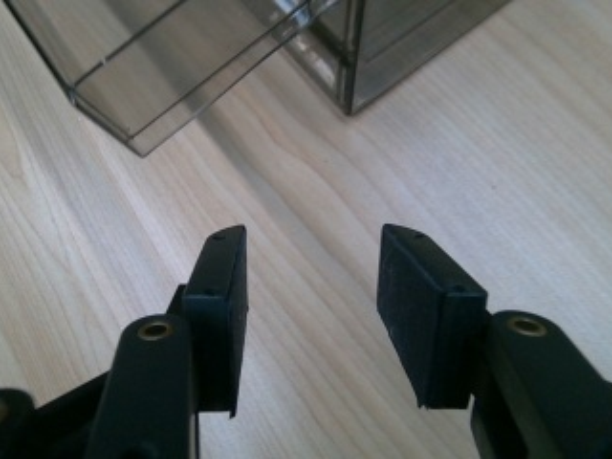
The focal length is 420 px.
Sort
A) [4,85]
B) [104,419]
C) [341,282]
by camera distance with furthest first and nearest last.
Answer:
[4,85] > [341,282] > [104,419]

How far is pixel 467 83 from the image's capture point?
0.618 ft

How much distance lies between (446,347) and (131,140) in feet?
0.299

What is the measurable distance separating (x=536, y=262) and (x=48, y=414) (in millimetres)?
170

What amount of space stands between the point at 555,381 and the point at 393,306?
0.040 meters

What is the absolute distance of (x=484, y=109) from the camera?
18.5 cm

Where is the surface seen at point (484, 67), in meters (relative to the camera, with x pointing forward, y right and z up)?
(0.190, 0.079, 0.072)

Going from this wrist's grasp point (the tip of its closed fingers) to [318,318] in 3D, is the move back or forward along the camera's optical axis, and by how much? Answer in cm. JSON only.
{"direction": "forward", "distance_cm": 5.4}

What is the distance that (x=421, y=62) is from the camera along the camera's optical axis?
0.609 feet

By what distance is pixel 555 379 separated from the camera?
5.8 centimetres

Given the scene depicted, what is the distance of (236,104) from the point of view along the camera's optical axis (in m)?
0.191

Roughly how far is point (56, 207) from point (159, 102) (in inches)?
4.36

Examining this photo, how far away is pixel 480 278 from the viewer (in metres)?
0.169

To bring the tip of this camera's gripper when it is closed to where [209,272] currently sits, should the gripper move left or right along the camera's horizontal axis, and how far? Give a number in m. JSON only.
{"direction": "left", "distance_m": 0.020}

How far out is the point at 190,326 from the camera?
0.070m

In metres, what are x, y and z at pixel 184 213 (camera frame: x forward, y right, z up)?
(0.179, -0.053, 0.007)

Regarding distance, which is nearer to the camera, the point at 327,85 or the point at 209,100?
the point at 209,100

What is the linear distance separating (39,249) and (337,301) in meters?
0.134

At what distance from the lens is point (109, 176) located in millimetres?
185

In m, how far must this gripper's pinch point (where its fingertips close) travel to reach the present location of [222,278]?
0.040

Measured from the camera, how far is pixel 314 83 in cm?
19.1

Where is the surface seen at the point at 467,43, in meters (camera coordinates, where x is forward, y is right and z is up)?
(0.193, 0.073, 0.085)

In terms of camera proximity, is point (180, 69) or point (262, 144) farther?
point (262, 144)

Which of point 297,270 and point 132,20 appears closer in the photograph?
point 297,270

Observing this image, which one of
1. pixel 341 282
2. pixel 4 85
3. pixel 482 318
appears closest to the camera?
pixel 482 318

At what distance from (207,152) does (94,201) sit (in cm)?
5.6

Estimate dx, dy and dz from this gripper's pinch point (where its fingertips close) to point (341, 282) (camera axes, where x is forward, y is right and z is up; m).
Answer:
(0.057, 0.013, -0.015)
